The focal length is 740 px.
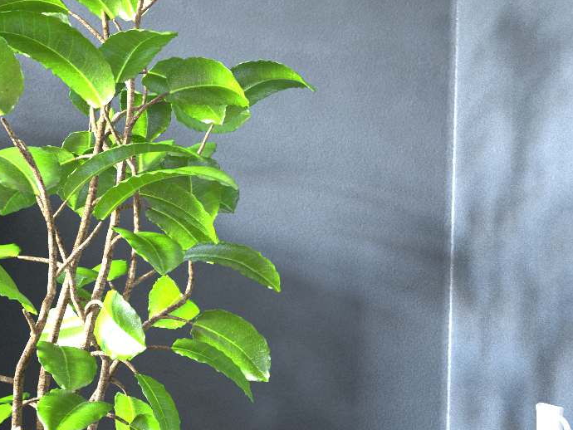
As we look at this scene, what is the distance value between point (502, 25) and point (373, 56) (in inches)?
17.2

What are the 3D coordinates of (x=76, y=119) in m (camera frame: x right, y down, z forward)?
(-0.60, -0.27, 2.16)

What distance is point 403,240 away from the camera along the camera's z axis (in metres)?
2.31

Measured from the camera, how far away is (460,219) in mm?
2306

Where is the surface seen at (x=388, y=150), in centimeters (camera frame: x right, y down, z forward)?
(33, -21, 236)

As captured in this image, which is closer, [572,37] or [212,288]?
[572,37]

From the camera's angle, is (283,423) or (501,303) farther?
(283,423)

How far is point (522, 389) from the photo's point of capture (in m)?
1.83

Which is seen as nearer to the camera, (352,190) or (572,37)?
(572,37)

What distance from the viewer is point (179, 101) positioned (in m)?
1.65

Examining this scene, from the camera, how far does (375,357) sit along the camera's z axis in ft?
7.27

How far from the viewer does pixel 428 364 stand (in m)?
2.25

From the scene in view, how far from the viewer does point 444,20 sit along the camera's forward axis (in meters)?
2.50

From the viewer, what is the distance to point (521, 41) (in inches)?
80.6

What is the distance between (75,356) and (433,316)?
54.2 inches

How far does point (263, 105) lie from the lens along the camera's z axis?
2.30 meters

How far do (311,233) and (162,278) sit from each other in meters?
0.65

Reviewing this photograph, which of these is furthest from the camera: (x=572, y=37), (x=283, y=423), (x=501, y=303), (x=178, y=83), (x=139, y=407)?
(x=283, y=423)

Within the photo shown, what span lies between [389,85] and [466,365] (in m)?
0.93

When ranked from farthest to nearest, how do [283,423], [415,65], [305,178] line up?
[415,65]
[305,178]
[283,423]

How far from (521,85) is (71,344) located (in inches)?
53.1

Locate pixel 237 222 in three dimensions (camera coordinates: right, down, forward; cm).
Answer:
(-14, 2, 221)

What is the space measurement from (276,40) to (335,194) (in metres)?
0.53
